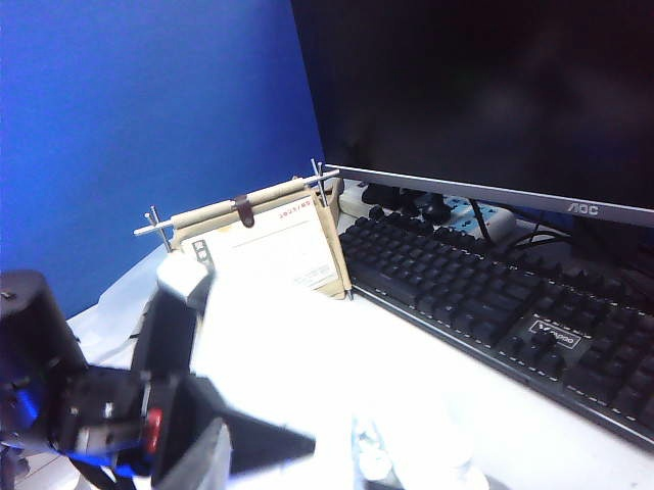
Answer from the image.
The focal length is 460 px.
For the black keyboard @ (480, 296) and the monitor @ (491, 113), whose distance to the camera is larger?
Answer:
the black keyboard
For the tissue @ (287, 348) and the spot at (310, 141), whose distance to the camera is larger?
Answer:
the spot at (310, 141)
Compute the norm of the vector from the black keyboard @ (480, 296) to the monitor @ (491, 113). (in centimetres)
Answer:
18.3 cm
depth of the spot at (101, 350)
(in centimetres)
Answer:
59.5 cm
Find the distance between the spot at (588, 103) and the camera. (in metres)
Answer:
0.361 m
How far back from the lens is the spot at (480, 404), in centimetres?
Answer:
42.0 cm
